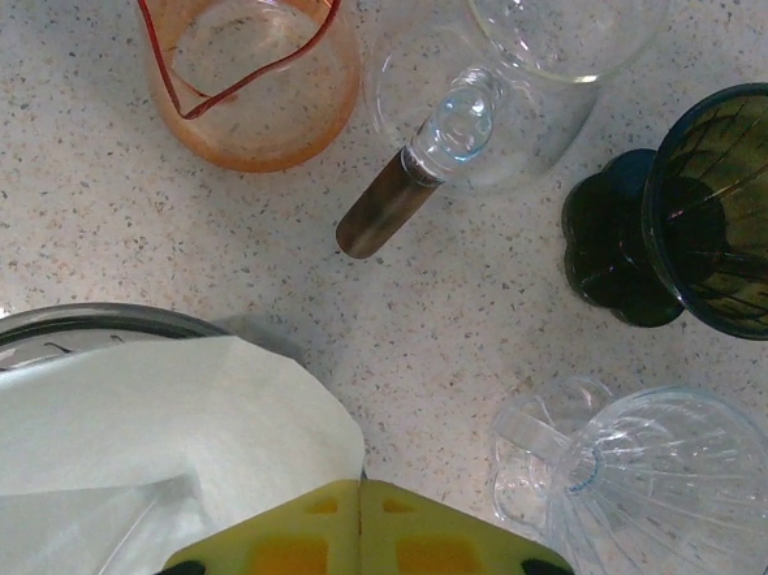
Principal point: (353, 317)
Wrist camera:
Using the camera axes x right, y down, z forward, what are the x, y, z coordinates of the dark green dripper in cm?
[17.9, -5.3, 26.2]
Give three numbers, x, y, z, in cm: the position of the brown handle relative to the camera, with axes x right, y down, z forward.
[1.3, -4.1, 20.7]
